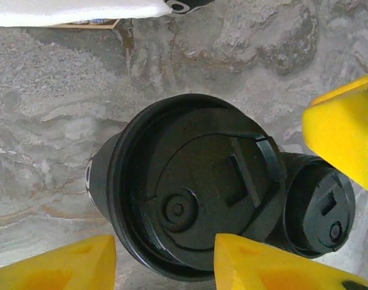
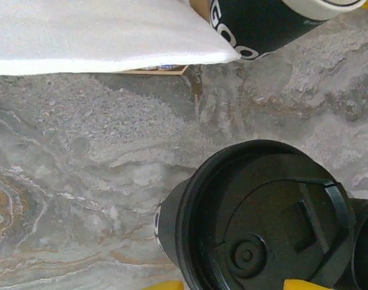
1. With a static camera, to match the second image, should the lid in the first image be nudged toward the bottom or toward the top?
toward the bottom
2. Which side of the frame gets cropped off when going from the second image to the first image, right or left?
left
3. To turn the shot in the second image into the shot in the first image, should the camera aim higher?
no
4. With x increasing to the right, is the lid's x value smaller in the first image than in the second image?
yes
